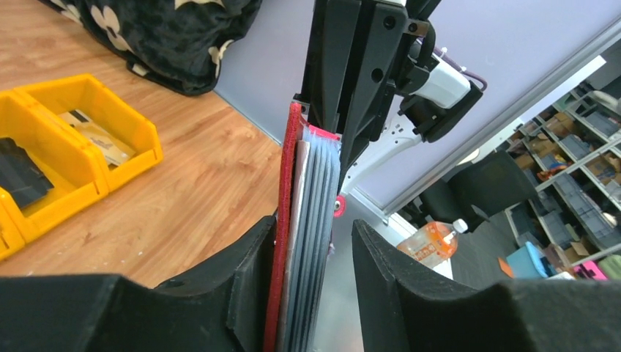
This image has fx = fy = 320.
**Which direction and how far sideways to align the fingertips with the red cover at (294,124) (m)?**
Left 0.007 meters

